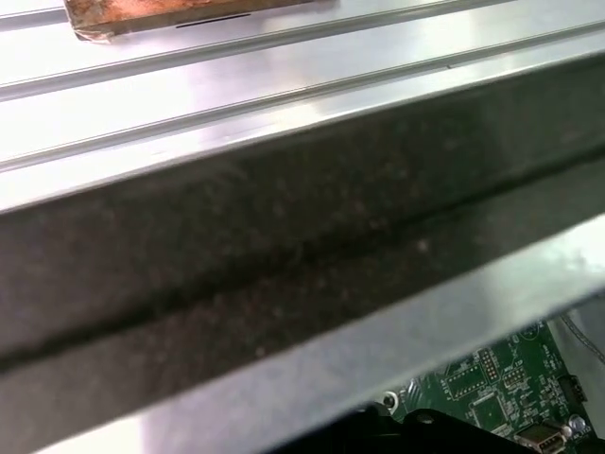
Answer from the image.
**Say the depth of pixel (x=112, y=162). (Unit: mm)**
199 mm

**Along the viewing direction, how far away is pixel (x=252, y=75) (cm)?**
22.2 cm

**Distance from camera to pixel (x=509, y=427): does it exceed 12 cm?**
yes

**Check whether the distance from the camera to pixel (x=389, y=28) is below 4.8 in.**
no

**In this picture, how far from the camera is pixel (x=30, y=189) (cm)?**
18.8 cm

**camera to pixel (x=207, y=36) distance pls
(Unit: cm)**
21.8 cm

